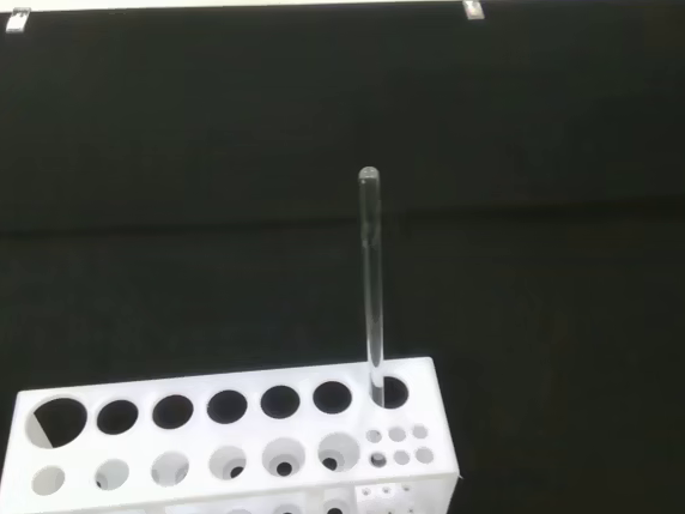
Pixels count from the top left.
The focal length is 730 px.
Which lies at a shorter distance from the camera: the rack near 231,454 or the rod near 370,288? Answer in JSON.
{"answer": "rod"}
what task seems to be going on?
putting a clear glass rod in a rack, or taking it out
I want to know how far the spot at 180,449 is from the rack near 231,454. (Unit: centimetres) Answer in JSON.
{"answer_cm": 3}
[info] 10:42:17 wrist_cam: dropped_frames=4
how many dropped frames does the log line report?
4 frames
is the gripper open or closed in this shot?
i can't tell, since no gripper fingers are visible in the photo.
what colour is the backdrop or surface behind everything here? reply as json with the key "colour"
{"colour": "black"}
